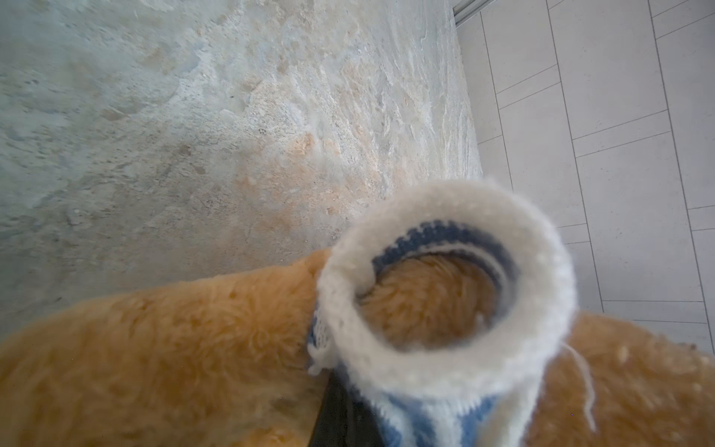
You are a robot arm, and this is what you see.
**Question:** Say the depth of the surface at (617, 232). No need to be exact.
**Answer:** About 0.52 meters.

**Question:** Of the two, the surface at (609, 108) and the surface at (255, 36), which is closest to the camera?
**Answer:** The surface at (255, 36) is in front.

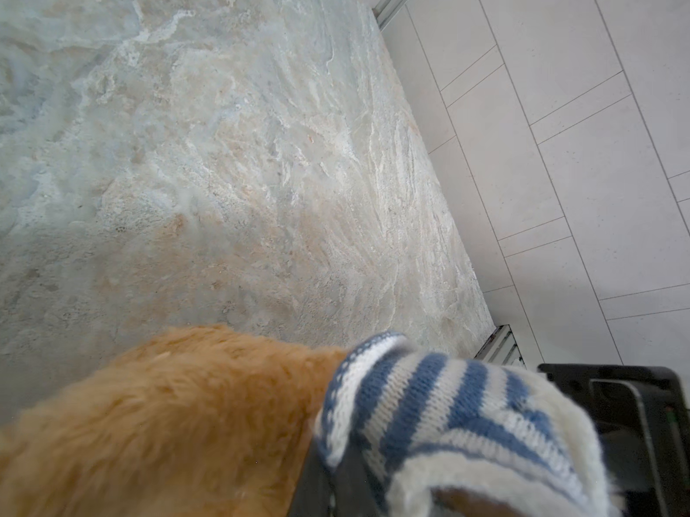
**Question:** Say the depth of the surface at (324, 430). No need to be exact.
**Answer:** About 0.08 meters.

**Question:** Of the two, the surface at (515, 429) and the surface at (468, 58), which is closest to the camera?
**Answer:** The surface at (515, 429) is in front.

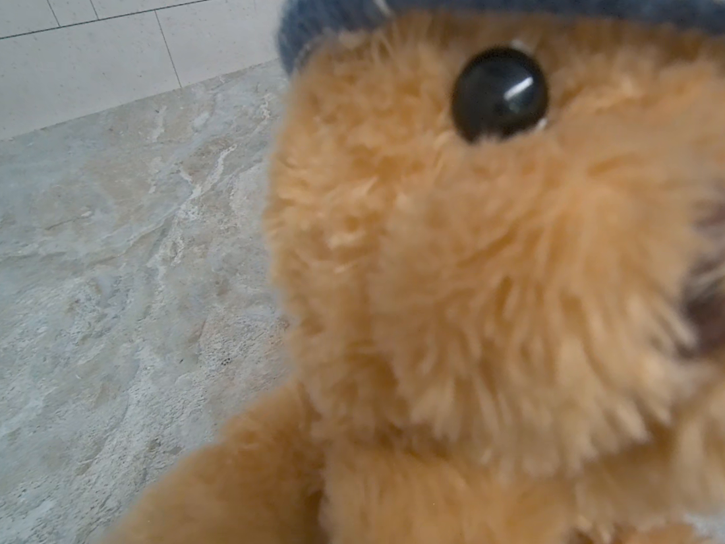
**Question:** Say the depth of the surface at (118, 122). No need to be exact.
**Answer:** About 0.54 meters.

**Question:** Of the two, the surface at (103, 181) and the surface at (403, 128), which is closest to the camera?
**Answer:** The surface at (403, 128) is in front.

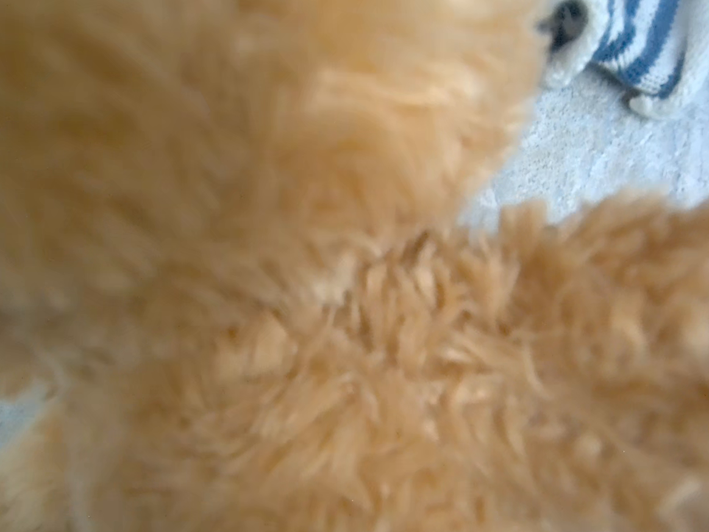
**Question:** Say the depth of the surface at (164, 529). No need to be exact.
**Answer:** About 0.04 meters.

